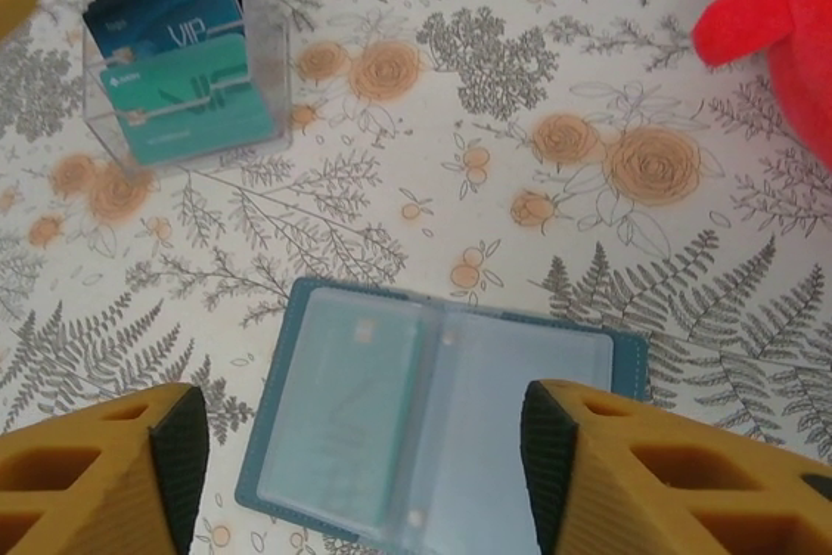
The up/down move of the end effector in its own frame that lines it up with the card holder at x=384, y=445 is 5.0 inches down.
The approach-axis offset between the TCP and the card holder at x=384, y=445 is 4.1 inches.
